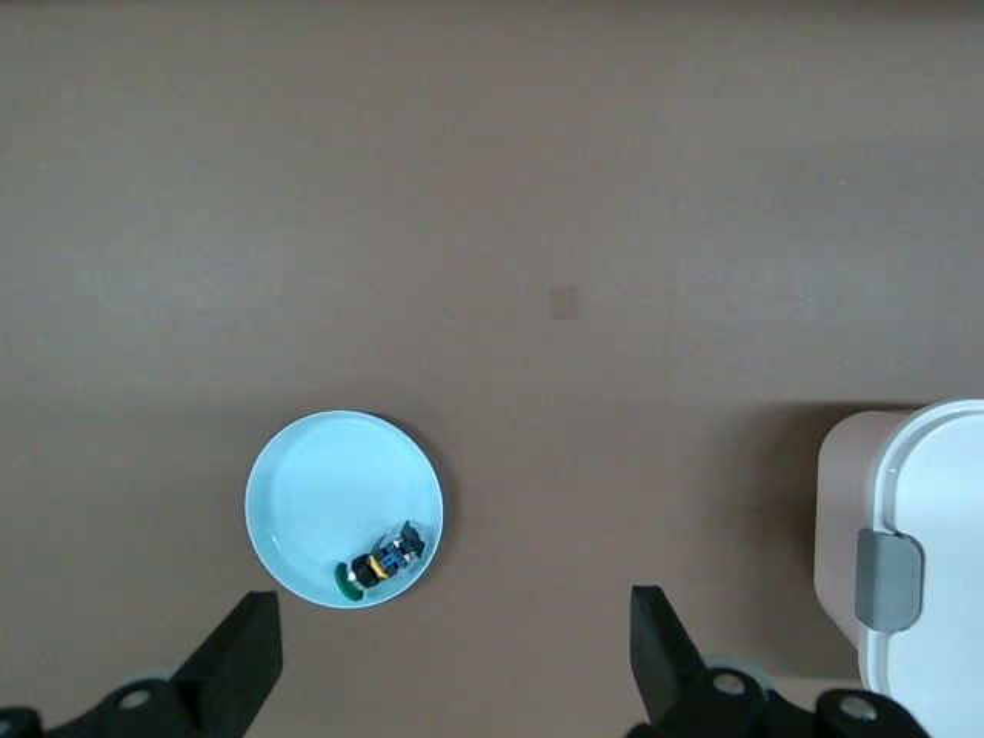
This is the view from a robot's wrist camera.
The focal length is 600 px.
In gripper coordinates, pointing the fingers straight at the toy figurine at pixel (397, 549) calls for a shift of 0.08 metres left and 0.12 metres down.
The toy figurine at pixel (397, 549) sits 0.38 metres from the gripper's fingertips.
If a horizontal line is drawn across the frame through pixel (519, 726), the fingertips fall above it.
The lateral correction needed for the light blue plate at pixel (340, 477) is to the left.
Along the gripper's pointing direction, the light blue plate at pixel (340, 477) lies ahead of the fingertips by 0.39 metres.
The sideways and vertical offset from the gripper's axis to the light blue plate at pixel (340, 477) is 0.14 metres left and 0.07 metres down.
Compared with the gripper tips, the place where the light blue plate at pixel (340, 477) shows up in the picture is higher.
